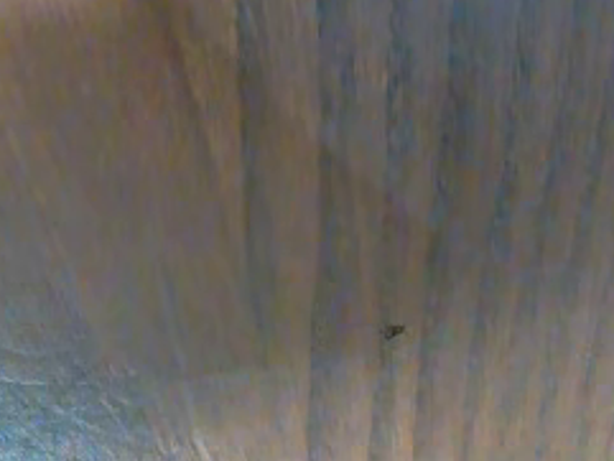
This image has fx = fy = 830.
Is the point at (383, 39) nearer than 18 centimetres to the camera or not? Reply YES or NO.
YES

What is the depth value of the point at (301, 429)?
about 12.0 centimetres

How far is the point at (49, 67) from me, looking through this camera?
about 7.3 centimetres

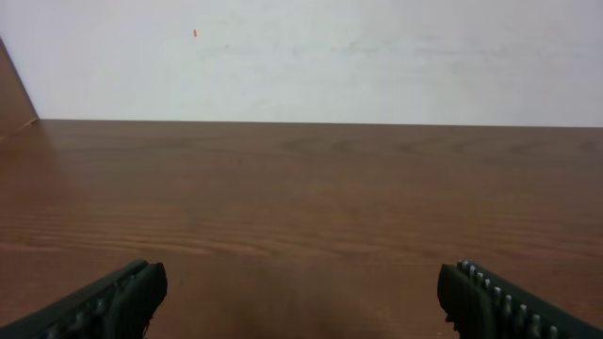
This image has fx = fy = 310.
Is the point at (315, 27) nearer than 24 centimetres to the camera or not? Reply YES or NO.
NO

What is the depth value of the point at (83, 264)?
about 30.9 centimetres

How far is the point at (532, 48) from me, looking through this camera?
about 54.1 centimetres

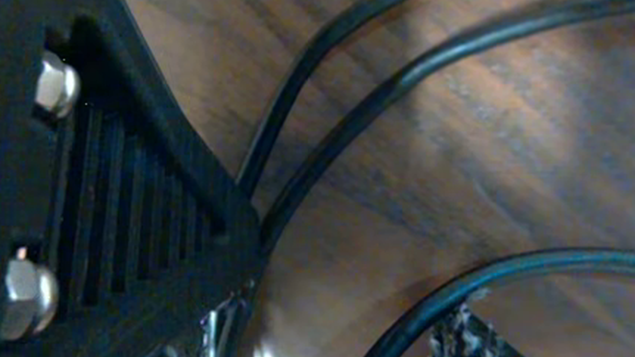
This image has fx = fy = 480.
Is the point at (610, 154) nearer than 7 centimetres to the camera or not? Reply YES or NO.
NO

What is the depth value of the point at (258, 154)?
about 10.6 centimetres

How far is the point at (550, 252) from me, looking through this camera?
about 9.3 centimetres

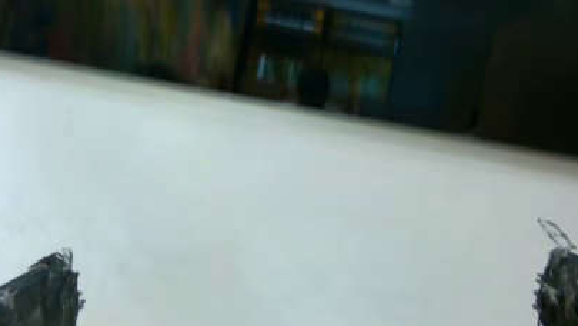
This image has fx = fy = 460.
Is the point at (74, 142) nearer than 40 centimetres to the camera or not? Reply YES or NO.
NO

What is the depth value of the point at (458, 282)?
about 65.0 centimetres

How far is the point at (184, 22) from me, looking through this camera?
about 66.3 centimetres

